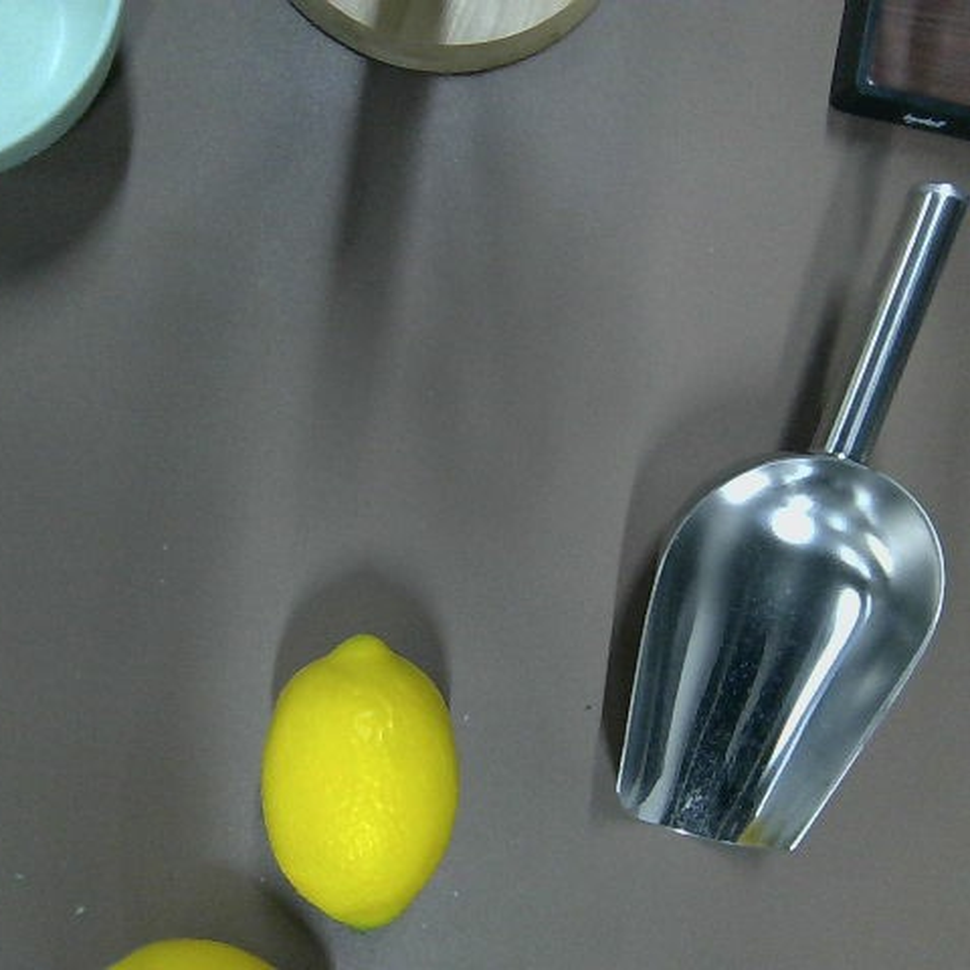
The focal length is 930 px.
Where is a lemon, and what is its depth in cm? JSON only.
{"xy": [360, 756], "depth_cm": 28.1}
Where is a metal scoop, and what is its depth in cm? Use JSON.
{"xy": [797, 597], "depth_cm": 32.4}
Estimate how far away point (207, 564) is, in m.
0.338
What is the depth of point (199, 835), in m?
0.337
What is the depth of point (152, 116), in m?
0.338
